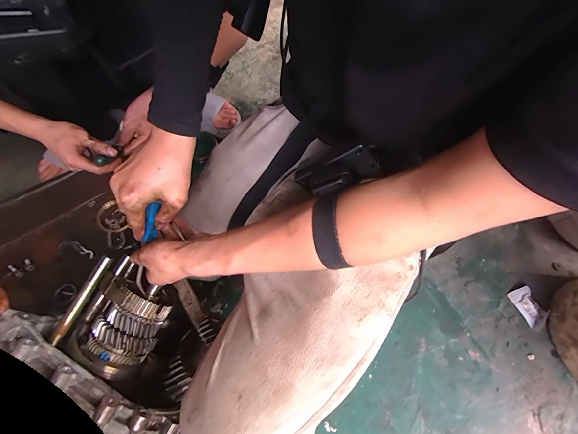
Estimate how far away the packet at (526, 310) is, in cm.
55.5
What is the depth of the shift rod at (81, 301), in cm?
40.1
